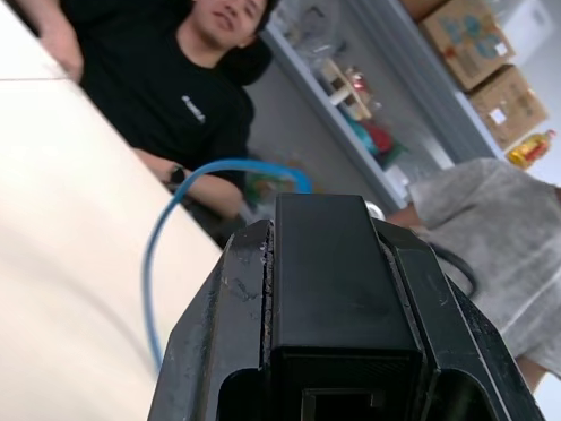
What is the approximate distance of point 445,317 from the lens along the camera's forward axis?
0.066 m

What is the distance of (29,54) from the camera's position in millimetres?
623

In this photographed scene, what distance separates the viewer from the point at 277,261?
6.9 cm

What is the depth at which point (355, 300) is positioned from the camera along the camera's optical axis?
0.213 feet

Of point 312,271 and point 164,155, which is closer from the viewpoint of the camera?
point 312,271

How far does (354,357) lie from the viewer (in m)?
0.059

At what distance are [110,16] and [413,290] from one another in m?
1.036

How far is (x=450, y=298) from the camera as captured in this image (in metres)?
0.068

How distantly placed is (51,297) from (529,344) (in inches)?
44.16

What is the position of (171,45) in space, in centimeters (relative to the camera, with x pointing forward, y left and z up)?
(97.3, 24.0, 36.3)

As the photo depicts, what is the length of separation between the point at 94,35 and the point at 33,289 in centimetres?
78.5

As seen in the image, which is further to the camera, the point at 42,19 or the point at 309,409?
the point at 42,19

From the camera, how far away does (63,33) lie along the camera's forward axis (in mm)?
826

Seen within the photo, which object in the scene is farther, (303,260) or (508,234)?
(508,234)

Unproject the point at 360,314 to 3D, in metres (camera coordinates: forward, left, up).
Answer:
(0.063, -0.011, -0.014)

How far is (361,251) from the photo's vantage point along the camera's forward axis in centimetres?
7.2

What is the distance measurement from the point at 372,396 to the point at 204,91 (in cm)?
100.8
